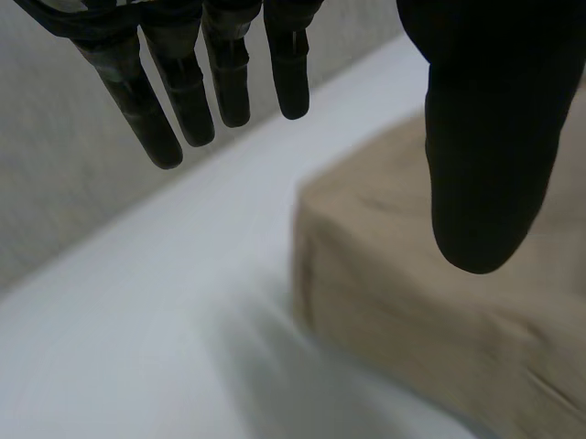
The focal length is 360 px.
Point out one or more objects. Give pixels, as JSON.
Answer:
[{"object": "shorts", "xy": [411, 301]}]

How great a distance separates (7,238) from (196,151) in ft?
1.135

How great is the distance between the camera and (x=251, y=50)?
70.7cm

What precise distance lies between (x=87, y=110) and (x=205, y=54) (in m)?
0.230

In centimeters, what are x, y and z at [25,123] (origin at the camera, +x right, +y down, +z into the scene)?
(-42.2, -15.5, 56.0)

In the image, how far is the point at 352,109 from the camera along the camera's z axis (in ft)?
2.067

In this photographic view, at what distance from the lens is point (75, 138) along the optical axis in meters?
0.598

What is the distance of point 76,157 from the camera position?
607mm

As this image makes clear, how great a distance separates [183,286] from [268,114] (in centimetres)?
45.8

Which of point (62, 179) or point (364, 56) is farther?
point (364, 56)

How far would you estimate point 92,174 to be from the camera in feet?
2.049

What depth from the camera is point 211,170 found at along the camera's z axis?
65.9cm

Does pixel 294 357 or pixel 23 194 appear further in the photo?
pixel 23 194

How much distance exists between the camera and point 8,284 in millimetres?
603

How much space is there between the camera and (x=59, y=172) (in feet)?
1.969

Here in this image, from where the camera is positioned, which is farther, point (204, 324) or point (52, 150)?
point (52, 150)

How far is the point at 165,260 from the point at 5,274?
1.103 ft

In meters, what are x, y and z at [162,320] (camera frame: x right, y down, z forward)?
(-0.143, 0.107, 0.391)
